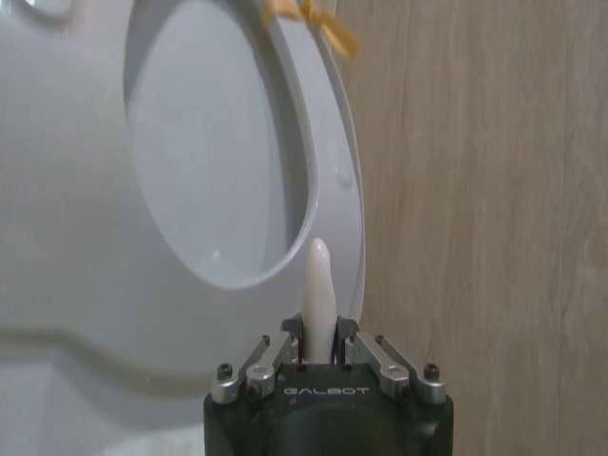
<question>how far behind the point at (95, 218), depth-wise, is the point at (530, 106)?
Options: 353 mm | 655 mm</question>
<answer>353 mm</answer>
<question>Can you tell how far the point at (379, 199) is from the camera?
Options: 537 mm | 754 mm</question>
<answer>754 mm</answer>
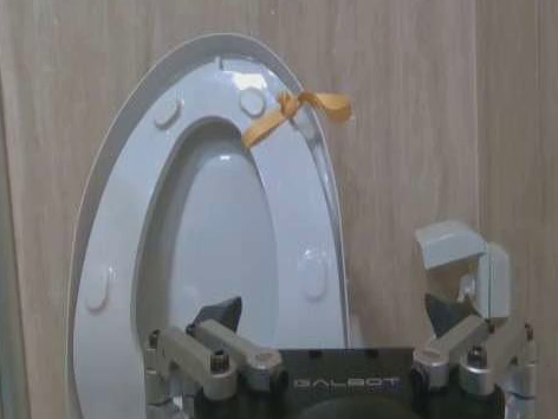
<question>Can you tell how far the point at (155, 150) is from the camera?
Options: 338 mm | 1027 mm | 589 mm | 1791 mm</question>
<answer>589 mm</answer>
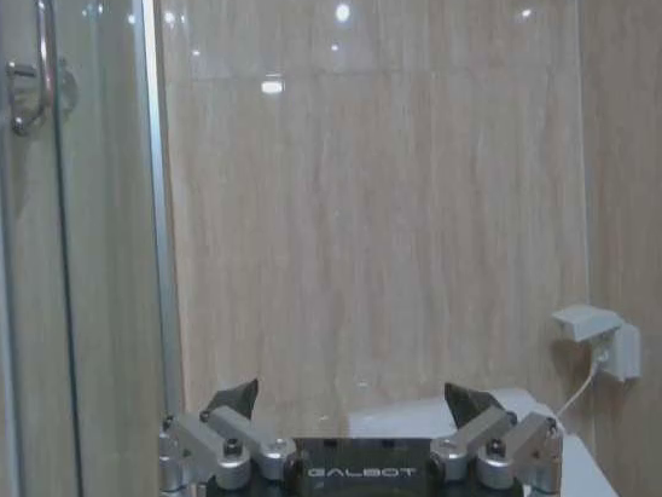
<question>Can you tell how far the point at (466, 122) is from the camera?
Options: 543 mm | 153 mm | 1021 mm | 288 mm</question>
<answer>1021 mm</answer>
